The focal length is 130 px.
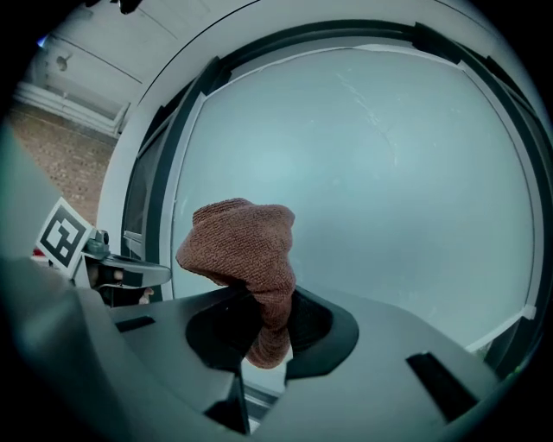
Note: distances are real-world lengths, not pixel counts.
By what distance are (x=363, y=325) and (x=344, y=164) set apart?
1.166ft

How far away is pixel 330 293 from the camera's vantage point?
0.793 feet

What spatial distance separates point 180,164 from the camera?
52.1 centimetres

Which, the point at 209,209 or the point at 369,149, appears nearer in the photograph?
the point at 209,209

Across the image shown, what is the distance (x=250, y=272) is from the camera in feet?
0.218

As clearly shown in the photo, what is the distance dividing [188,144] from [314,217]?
71.1 cm

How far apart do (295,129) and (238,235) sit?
0.364 metres

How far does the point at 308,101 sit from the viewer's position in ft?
1.033

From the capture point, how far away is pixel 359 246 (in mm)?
233

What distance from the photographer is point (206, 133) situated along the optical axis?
488 millimetres

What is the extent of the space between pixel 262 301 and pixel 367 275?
0.815ft

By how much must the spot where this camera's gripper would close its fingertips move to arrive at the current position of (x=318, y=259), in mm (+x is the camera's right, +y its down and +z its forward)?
(93, 31, 155)

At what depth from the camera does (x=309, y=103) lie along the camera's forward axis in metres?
0.312

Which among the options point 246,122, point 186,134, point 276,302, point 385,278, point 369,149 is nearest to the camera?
point 276,302

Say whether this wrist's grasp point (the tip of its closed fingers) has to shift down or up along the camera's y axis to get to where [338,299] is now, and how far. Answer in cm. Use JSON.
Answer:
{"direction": "down", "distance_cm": 11.4}

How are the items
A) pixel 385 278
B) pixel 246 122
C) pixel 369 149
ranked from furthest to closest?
1. pixel 246 122
2. pixel 369 149
3. pixel 385 278

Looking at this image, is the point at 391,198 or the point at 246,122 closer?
the point at 391,198

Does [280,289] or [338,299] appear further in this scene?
[338,299]

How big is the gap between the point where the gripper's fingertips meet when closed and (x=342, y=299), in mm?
219

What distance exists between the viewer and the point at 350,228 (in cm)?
24.5

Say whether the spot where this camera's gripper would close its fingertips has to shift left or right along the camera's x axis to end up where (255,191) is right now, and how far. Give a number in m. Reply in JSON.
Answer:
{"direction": "left", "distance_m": 0.053}

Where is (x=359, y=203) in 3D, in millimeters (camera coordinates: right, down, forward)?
(169, -33, 242)

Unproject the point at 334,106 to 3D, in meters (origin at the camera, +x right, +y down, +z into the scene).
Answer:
(0.161, -0.318, 0.281)

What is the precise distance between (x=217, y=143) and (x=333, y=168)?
1.436 feet

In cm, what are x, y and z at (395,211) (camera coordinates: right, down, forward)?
(23.8, -1.5, 21.1)

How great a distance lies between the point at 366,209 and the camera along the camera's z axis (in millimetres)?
235
